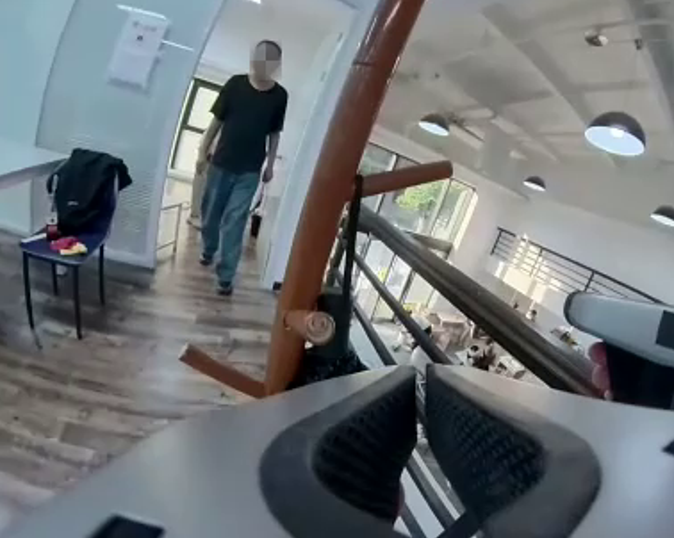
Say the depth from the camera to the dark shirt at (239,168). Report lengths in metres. Approximately 1.987 metres.
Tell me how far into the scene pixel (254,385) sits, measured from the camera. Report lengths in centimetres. Approximately 27.4 centimetres.
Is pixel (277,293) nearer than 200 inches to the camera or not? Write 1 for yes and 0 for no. 1
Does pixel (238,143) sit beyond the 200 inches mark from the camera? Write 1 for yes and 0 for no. 0
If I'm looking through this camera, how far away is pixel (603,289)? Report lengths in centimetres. Approximately 364.3 centimetres.
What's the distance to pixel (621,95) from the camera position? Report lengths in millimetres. Approximately 1867 millimetres.
